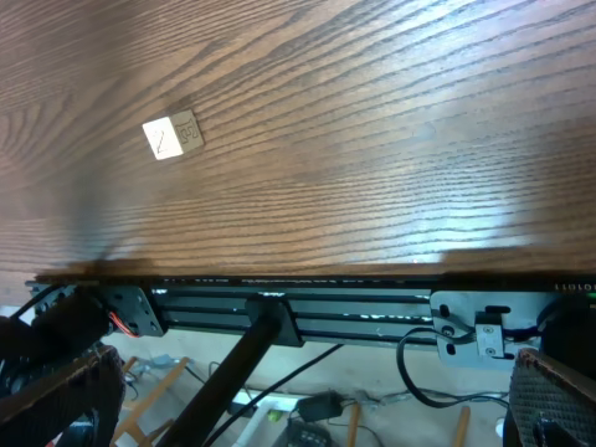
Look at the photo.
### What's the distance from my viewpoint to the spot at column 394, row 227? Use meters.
0.306 meters from the camera.

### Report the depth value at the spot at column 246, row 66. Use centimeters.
It's about 30.0 centimeters away.

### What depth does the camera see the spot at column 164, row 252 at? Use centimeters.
About 44.2 centimeters.

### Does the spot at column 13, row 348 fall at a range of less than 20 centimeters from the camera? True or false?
false

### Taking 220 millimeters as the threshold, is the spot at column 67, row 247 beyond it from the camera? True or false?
true

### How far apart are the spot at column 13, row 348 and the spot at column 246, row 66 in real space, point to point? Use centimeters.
It's about 33.2 centimeters.

